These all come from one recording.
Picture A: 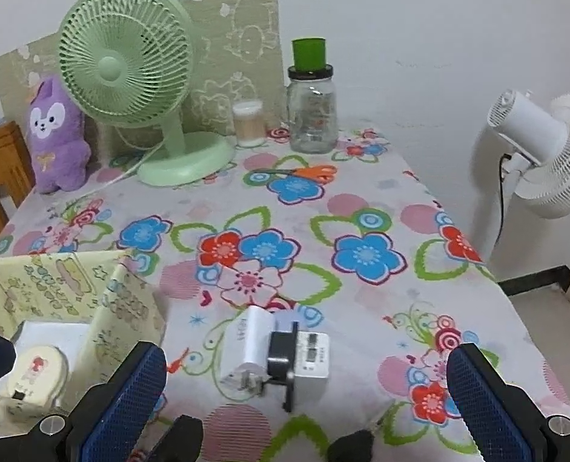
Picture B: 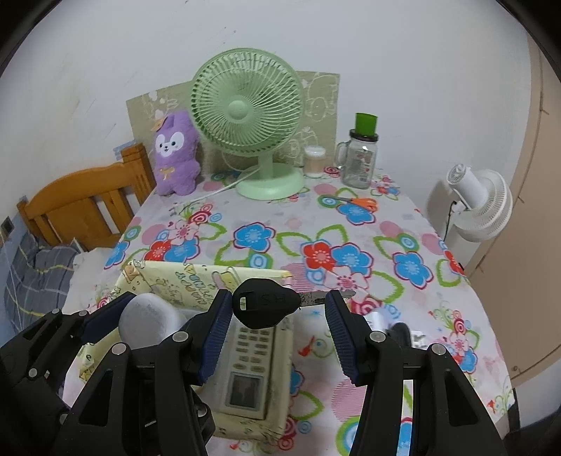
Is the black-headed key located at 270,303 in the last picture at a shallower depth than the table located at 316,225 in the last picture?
yep

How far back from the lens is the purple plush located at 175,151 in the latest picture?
45.2 centimeters

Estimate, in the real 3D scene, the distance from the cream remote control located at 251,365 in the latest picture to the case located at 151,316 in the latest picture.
12.8 centimeters

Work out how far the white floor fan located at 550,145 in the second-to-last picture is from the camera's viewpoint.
57.6 centimeters

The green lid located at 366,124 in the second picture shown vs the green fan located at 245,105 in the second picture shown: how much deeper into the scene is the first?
10.5 centimeters

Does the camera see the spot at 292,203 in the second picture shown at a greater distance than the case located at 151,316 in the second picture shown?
yep

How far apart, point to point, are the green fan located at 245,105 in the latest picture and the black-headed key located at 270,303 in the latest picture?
31.7 centimeters

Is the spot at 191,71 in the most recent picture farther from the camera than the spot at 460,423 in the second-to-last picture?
yep

